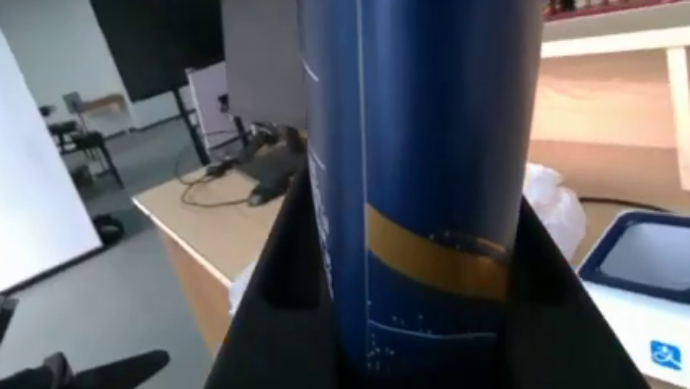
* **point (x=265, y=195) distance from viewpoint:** 96.1cm.
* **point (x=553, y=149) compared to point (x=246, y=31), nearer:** Point (x=553, y=149).
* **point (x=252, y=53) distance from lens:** 110.3cm.
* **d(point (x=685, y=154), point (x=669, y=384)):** 28.1cm.
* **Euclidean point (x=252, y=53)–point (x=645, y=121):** 75.6cm.
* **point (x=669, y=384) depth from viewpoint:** 33.6cm.
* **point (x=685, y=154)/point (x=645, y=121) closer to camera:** Point (x=685, y=154).
